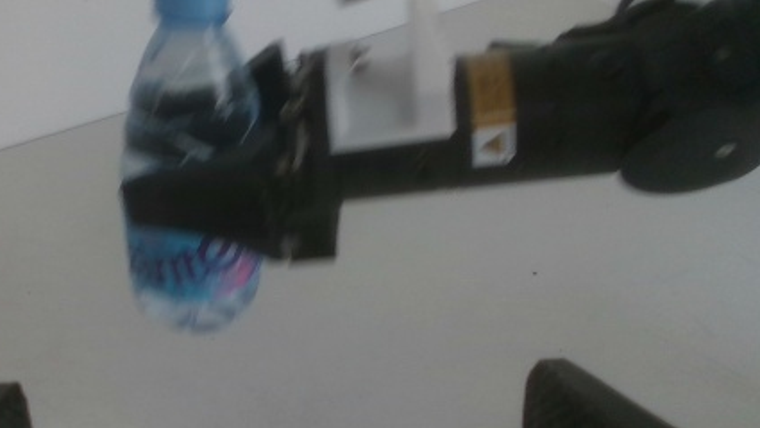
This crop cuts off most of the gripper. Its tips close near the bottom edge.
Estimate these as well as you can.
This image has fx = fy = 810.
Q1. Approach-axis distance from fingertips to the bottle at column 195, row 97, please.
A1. 0.223m

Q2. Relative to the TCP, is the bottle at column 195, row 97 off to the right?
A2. Nope

